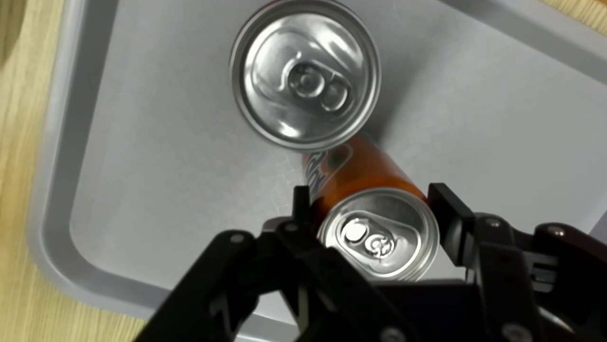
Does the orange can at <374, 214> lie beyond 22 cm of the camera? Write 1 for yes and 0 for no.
0
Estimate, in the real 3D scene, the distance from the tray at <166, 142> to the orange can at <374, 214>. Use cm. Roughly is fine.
16 cm
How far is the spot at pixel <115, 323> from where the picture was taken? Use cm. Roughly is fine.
29 cm
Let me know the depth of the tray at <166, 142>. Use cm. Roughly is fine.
23 cm
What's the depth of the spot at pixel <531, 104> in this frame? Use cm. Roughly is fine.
24 cm
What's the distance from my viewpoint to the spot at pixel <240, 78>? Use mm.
122 mm
